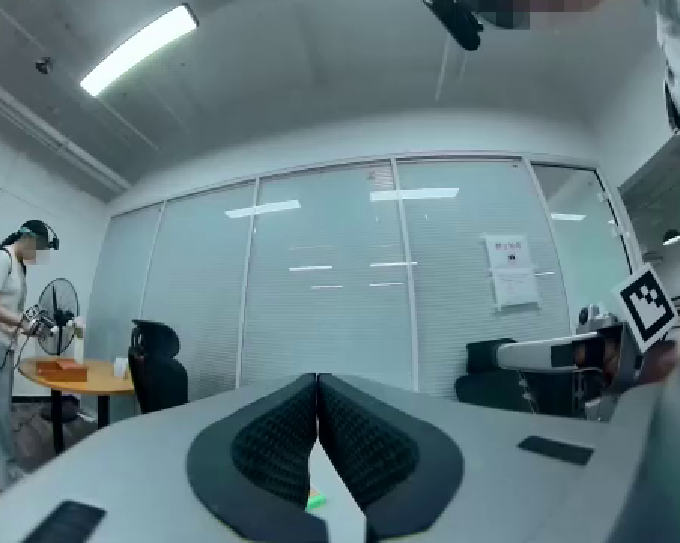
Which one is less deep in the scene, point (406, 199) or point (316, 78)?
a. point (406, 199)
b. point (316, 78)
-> a.
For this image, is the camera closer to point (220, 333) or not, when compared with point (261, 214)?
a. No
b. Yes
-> b.
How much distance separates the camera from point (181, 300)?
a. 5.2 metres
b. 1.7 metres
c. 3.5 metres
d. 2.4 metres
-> b.
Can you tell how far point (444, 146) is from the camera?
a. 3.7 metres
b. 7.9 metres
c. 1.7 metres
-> c.
